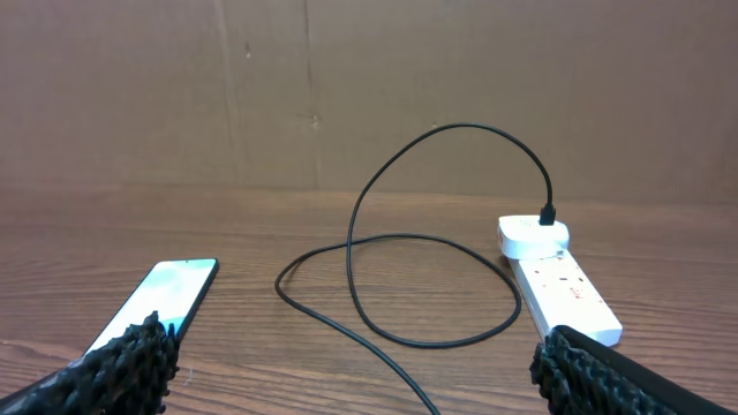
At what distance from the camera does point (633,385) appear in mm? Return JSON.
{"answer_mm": 66}
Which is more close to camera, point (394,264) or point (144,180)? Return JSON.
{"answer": "point (394,264)"}
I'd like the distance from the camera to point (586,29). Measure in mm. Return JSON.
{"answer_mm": 502}
